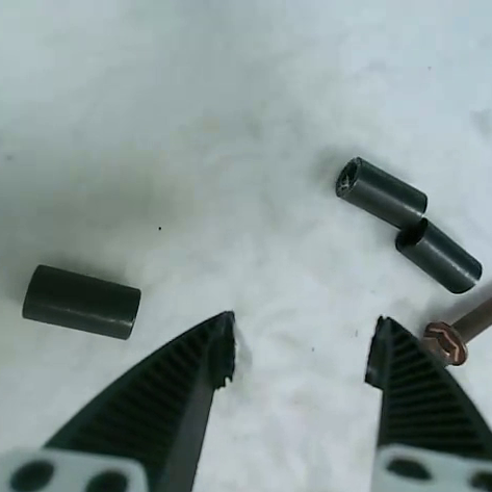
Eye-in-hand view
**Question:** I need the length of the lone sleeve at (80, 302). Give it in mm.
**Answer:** 33 mm.

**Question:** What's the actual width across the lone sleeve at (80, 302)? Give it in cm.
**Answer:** 1.7 cm.

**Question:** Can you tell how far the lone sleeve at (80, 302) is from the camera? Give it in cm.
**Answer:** 14.5 cm.

